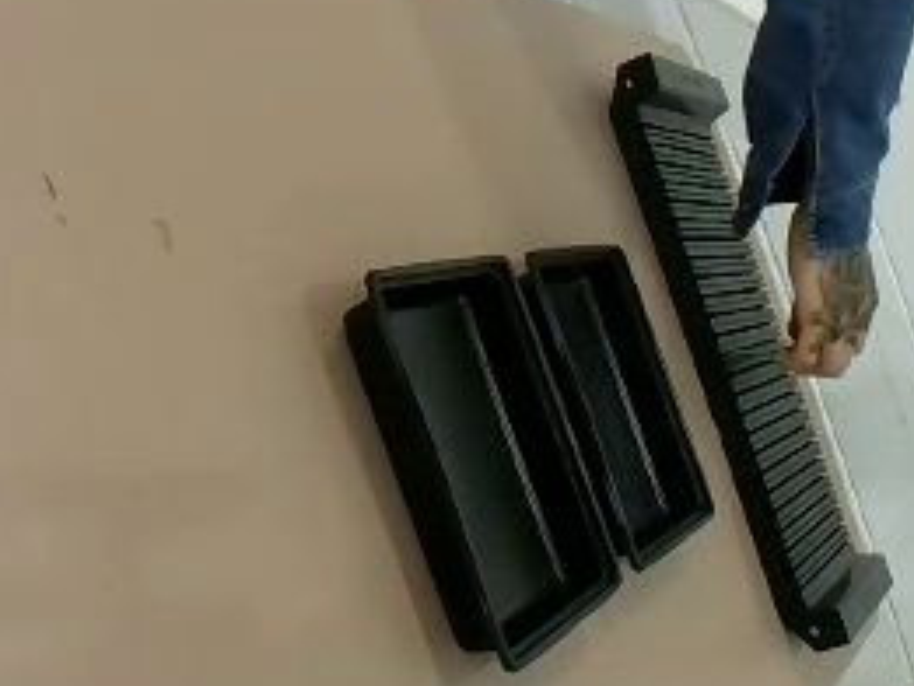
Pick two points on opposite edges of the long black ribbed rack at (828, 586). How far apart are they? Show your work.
True size ~ 47.9 cm
Opposite edges: (649, 59), (849, 637)
Apparent size = sqrt((849 - 649)**2 + (637 - 59)**2) = 612 px
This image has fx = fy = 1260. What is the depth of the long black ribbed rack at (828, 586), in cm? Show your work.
Distance from the camera = focal length * true size / apparent size = 1260 * 47.9 / 612 = 98.6 cm
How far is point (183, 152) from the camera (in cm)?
50.3
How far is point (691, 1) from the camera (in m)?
2.188
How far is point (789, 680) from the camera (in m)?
0.924
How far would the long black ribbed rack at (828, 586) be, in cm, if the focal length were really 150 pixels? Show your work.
Distance from the camera = focal length * true size / apparent size = 150 * 47.9 / 612 = 11.7 cm
